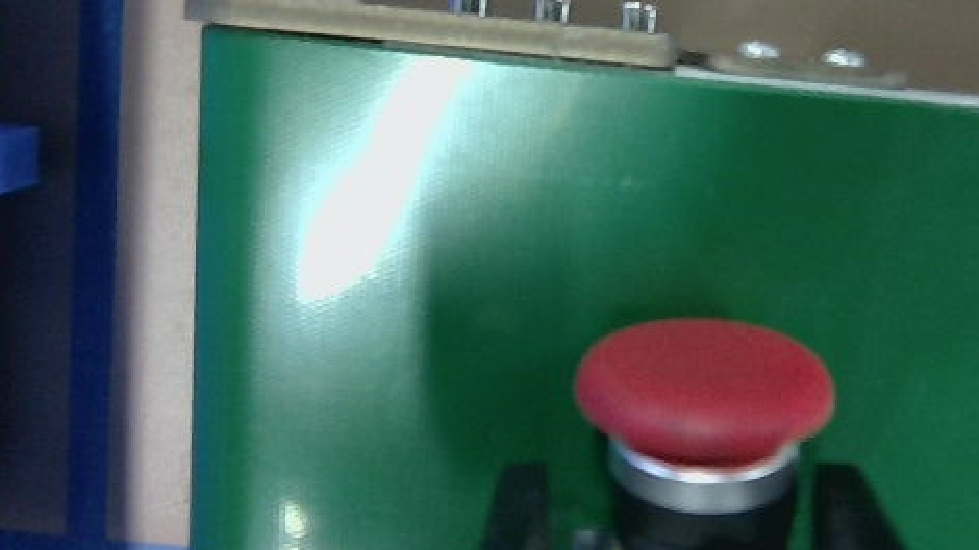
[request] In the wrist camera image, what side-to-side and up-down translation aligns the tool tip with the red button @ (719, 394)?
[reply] 0.002 m to the right; 0.027 m up
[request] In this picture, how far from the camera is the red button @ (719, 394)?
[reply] ~0.141 m
